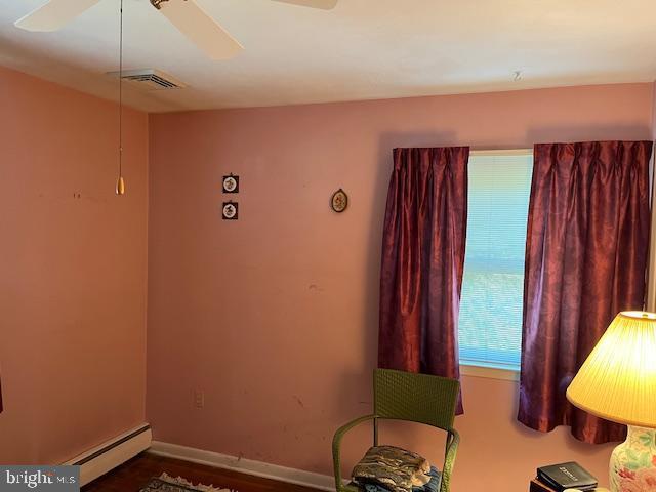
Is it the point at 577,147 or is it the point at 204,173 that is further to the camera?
the point at 204,173

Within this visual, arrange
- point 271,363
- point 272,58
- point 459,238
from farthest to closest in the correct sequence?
1. point 271,363
2. point 459,238
3. point 272,58

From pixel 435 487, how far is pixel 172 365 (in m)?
2.05

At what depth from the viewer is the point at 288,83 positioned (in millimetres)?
2676

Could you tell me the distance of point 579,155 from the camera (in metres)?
2.49

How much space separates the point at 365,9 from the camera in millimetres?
1738

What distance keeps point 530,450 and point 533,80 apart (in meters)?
2.04

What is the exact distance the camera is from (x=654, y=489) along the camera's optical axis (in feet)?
5.17

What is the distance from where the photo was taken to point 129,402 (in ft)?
11.4

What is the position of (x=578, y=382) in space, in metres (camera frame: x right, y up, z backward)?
(0.90, -0.49, -1.72)

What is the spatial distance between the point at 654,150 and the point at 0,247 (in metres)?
3.41

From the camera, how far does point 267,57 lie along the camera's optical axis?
2.27m

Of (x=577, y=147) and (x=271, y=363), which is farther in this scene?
(x=271, y=363)

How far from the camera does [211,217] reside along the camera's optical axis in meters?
3.36

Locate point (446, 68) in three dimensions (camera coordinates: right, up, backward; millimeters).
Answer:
(587, 882, -2369)

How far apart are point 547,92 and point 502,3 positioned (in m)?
1.14

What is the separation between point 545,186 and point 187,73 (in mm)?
2001

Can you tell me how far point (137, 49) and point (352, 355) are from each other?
209cm

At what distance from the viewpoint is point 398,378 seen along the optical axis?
8.93 ft

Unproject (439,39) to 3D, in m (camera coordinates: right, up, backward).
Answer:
(0.47, 0.87, -2.01)

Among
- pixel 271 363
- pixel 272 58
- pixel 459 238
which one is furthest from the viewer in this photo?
pixel 271 363

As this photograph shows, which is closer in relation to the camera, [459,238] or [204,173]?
[459,238]

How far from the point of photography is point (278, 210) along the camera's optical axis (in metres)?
3.19
